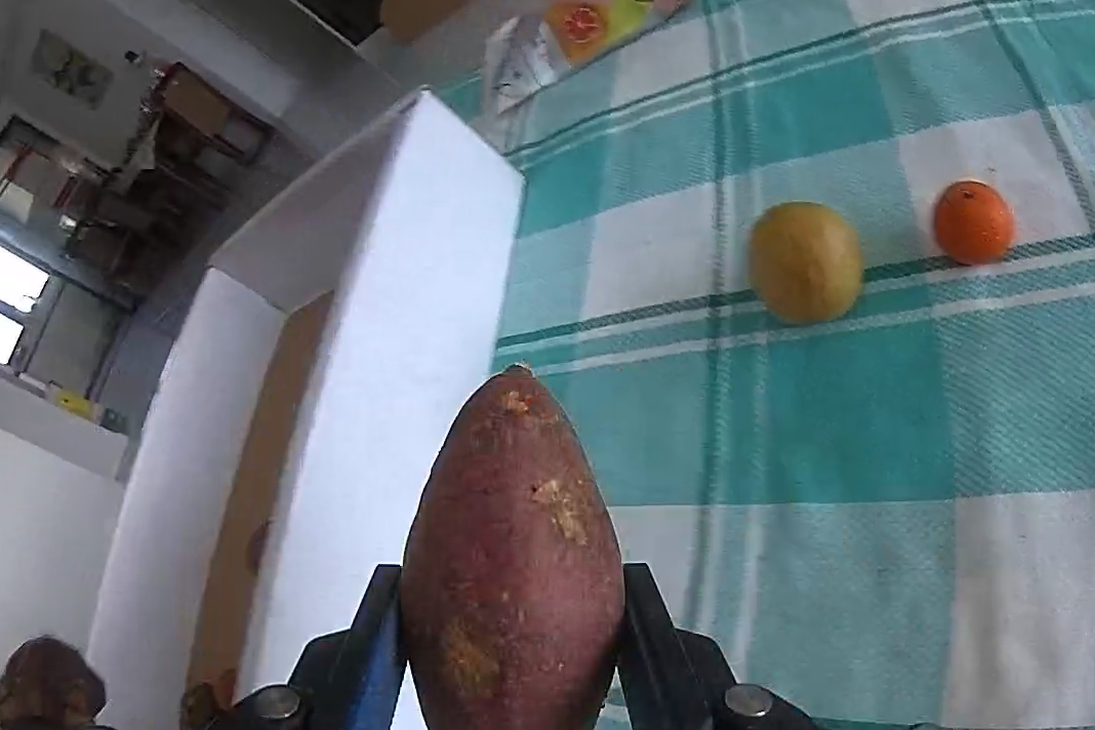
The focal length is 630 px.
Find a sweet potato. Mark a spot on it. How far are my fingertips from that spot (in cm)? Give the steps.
Where the fingertips would meet: pixel (513, 594), depth ≈ 12.9 cm
Sweet potato: pixel (512, 568), depth ≈ 9.1 cm
Forward = object depth − fingertip depth = 9.1 − 12.9 = -3.8 cm
Right of the fingertips ≈ 0.0 cm
Down from the fingertips ≈ -1.5 cm
Straight-line distance = √(forward² + right² + down²) = √((-3.8)² + 0.0² + (-1.5)²) = 4.1 cm
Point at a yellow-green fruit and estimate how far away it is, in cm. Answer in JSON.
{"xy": [803, 249], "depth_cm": 20.3}
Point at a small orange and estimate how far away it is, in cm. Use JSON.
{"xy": [973, 226], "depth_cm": 17.7}
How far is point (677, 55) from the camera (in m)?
0.365
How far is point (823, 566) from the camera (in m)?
0.195
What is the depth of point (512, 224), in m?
0.398
